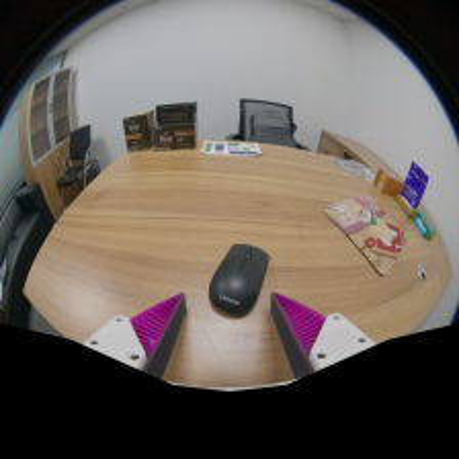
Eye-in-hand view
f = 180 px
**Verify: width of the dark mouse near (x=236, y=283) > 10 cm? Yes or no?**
No

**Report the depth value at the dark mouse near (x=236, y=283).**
It's about 19.9 cm away.

